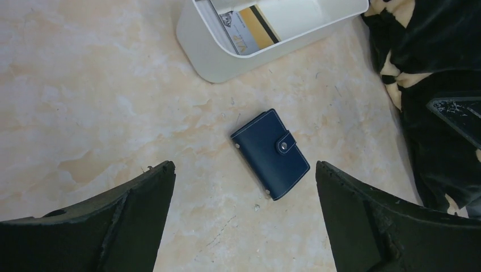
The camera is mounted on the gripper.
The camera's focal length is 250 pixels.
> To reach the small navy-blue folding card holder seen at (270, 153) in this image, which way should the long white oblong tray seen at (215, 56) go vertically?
down
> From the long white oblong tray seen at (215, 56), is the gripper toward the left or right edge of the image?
right
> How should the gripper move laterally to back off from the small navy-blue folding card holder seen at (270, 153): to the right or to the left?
left
